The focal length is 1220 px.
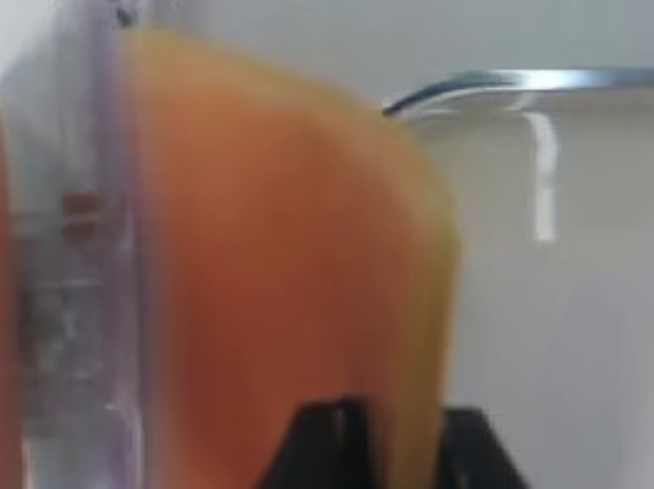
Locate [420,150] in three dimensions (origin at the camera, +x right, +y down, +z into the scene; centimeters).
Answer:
(1.5, -1.5, 19.6)

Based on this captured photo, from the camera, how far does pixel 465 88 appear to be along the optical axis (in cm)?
19.6

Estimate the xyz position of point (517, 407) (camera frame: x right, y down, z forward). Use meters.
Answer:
(0.034, 0.029, 0.221)

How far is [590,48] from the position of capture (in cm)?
19.7

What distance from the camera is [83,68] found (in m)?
0.195

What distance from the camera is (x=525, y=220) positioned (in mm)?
210

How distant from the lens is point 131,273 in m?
0.204

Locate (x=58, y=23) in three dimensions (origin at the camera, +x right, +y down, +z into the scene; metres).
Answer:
(-0.042, -0.035, 0.193)

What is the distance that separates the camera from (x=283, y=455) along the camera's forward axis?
0.106 metres

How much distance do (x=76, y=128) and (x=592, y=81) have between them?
0.276 ft

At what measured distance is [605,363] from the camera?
21.8cm

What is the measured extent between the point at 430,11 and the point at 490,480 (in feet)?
0.362

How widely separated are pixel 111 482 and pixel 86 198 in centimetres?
5.3

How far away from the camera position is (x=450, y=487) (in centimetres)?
9.9

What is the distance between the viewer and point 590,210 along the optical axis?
21.0cm
